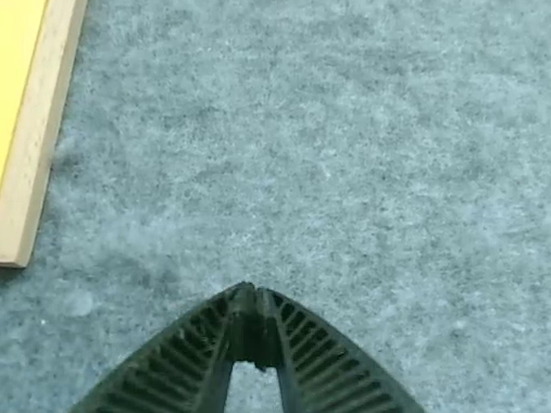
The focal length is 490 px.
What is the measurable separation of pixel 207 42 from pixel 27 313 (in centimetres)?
10.8

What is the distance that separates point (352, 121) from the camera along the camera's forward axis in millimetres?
170

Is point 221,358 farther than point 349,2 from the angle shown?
No

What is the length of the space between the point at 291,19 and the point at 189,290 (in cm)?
10.6

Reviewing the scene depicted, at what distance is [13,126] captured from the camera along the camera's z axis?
0.157 meters

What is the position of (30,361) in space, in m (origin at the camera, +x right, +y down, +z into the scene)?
(-0.071, 0.045, 0.145)

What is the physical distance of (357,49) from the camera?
0.179m

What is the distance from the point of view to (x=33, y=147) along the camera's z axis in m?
0.156

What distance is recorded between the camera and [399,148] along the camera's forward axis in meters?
0.167

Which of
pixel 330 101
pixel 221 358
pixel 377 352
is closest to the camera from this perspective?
pixel 221 358

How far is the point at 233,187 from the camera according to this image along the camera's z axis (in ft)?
0.530

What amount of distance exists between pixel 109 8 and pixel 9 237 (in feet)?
0.297

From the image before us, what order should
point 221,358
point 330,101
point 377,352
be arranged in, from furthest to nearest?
point 330,101 → point 377,352 → point 221,358

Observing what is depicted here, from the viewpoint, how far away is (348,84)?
0.175m

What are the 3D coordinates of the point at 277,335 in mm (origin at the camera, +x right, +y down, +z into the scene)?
(0, 28, 108)

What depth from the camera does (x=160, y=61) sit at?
176 mm

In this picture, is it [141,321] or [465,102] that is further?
[465,102]

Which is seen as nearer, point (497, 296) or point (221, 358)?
point (221, 358)

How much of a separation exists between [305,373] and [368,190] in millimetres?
81

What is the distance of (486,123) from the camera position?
0.561ft

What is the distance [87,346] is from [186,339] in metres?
0.056

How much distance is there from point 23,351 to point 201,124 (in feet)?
0.289

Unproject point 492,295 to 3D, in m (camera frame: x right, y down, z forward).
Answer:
(0.068, 0.028, 0.153)
